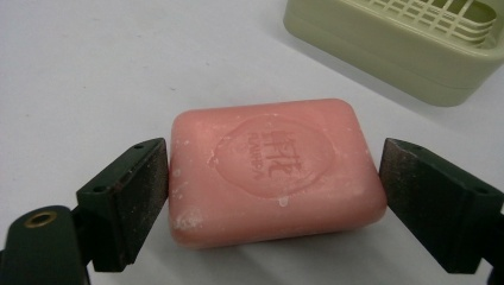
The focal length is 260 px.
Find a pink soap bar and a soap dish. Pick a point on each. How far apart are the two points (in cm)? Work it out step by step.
Pink soap bar: at (273, 176), depth ≈ 9.2 cm
Soap dish: at (426, 44), depth ≈ 12.6 cm
Difference in the image plane ≈ 9.8 cm
Depth difference = 12.6 - 9.2 = 3.4 cm
Straight-line distance = √(difference in the image plane² + depth difference²) = √(9.8² + 3.4²) = 10.4 cm
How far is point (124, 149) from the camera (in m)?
0.13
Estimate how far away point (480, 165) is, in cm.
12.6
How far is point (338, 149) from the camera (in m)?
0.10
